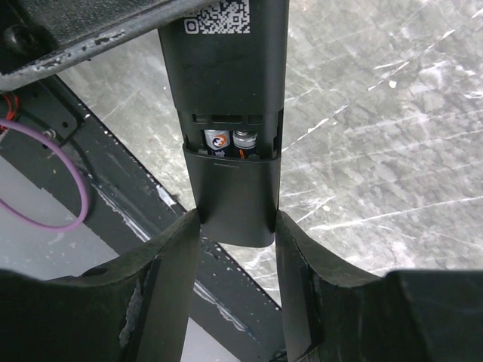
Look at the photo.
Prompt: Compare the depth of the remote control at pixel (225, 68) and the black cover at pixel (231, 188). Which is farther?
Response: The black cover.

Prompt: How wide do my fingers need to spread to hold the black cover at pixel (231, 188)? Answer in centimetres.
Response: 4 cm.

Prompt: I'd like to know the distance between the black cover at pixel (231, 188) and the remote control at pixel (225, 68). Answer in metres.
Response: 0.05 m.

